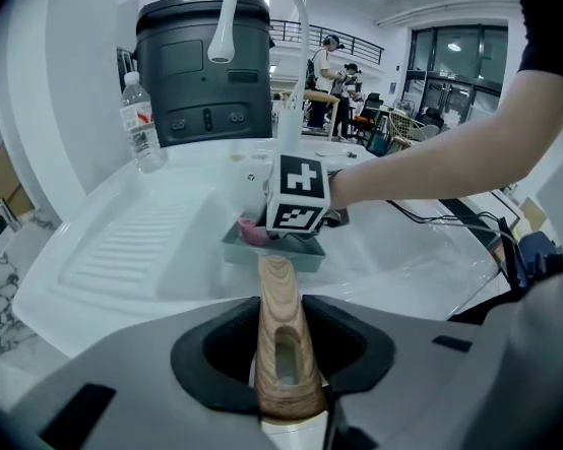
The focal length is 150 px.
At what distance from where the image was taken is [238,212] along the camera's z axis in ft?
1.26

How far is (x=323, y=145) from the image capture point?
421 millimetres

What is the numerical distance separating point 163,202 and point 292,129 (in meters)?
0.33

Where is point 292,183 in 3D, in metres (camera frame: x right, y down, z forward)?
(0.012, -0.045, 0.162)

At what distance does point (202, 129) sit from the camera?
0.51m

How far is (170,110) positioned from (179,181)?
382mm

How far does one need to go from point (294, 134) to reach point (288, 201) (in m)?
0.24

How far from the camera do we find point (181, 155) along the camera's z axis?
345 millimetres

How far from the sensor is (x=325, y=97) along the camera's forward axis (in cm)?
78.0

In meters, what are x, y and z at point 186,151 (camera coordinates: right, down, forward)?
(-0.257, -0.196, 0.350)

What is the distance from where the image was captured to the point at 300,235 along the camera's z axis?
23.2 centimetres

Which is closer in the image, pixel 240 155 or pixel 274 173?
pixel 274 173

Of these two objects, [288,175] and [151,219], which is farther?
[151,219]

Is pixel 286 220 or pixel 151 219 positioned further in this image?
pixel 151 219

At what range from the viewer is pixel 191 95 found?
0.41 metres

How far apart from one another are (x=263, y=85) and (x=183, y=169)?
49.1 cm

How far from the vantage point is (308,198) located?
0.16m
